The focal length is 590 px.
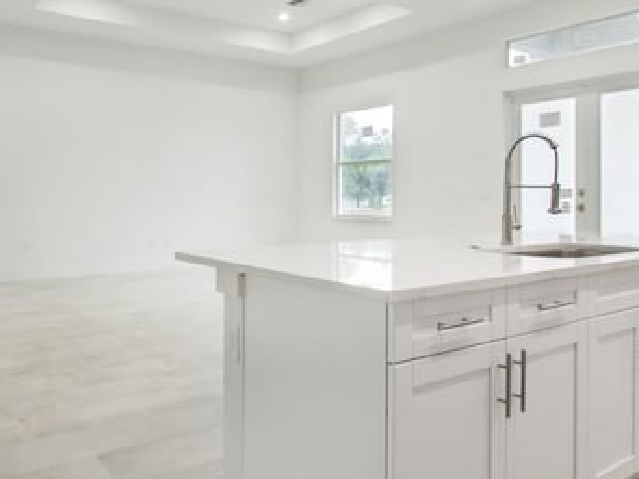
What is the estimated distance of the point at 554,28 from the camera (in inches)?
228

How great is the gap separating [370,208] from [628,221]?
3.40 m

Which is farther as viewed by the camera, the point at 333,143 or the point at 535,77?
the point at 333,143

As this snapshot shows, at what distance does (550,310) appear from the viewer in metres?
1.81

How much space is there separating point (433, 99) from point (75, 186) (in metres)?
4.41

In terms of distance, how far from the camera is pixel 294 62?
27.4 ft

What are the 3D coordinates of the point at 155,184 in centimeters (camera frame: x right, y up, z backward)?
(-219, 73, -755)

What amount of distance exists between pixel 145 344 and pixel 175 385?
2.92ft

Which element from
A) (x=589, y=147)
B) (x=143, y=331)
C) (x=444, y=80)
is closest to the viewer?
(x=143, y=331)

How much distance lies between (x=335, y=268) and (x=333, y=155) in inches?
275

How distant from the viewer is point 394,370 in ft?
4.52

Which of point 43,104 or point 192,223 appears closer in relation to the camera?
point 43,104

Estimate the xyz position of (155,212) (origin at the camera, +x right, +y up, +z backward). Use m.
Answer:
(-2.19, 0.36, -7.56)

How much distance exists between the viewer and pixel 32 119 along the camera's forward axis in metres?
6.51

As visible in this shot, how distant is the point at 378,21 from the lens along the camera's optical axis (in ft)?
21.8

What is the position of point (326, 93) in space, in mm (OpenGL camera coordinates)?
(67, 2123, -8516)

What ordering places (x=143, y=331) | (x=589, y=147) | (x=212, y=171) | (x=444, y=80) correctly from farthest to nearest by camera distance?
(x=212, y=171) > (x=444, y=80) > (x=589, y=147) > (x=143, y=331)

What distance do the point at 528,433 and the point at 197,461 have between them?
4.06ft

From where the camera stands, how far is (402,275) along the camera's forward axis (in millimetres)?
1547

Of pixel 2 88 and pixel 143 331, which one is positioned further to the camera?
pixel 2 88

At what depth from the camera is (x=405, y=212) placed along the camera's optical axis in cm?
744

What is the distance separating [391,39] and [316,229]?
2.93m

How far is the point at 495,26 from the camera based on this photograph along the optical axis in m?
6.30
